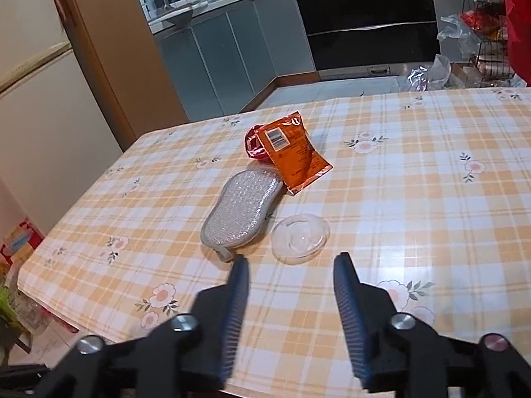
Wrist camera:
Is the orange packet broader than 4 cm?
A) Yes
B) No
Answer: A) Yes
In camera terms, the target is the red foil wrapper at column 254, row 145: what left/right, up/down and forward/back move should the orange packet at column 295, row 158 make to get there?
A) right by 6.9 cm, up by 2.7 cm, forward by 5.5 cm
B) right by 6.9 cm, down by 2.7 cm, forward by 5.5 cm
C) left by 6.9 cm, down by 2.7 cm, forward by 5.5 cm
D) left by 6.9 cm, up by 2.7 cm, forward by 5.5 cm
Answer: D) left by 6.9 cm, up by 2.7 cm, forward by 5.5 cm
